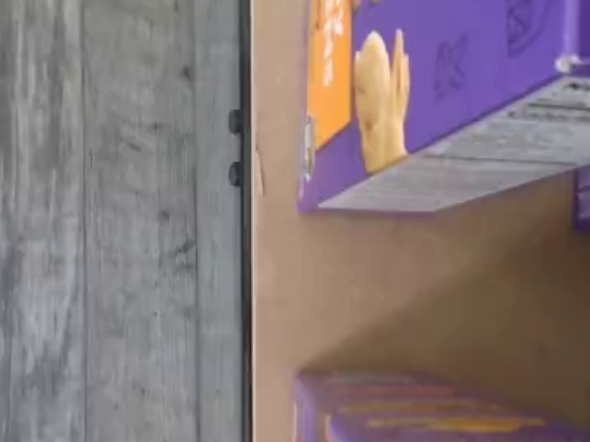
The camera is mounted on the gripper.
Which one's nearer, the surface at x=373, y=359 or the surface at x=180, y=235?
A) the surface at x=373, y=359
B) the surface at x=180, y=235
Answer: A
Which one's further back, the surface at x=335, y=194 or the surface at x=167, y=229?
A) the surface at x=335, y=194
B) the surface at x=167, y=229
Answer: B
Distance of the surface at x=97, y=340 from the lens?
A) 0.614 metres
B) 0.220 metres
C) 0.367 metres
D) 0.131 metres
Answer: C
